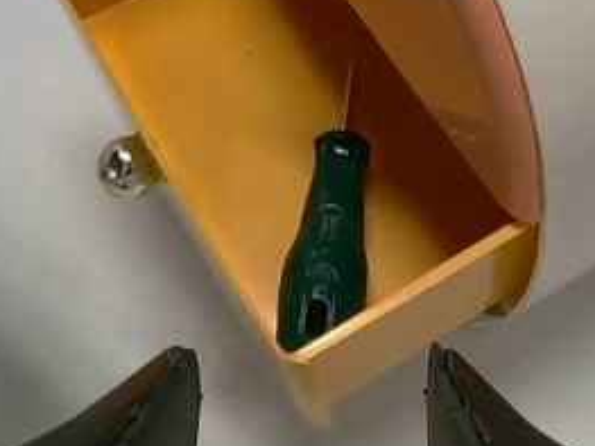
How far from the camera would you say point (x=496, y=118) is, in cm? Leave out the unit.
24.0
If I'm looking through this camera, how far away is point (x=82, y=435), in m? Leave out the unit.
0.104
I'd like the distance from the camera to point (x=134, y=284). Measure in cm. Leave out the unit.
45.6
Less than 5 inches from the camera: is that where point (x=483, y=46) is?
no
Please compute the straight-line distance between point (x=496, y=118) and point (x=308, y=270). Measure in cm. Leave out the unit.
9.7
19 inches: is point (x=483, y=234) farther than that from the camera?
no
